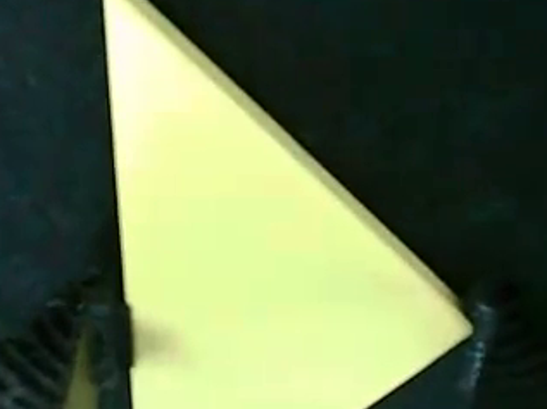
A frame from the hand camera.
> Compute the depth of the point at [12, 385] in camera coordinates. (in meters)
0.096
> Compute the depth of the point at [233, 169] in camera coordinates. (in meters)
0.103
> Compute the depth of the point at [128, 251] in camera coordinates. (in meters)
0.109
